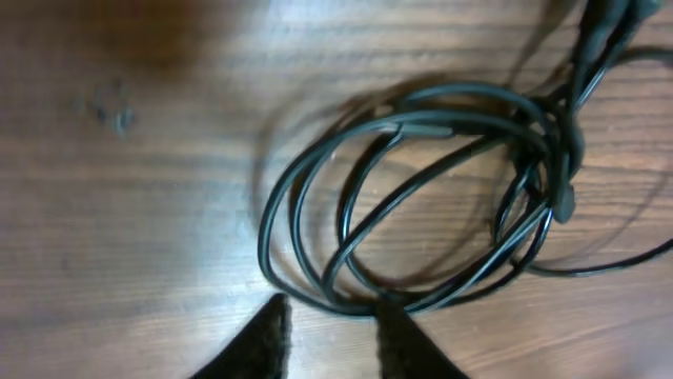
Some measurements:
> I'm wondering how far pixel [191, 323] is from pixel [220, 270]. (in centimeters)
3.5
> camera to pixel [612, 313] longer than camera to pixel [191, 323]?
Yes.
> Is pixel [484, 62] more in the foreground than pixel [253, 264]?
Yes.
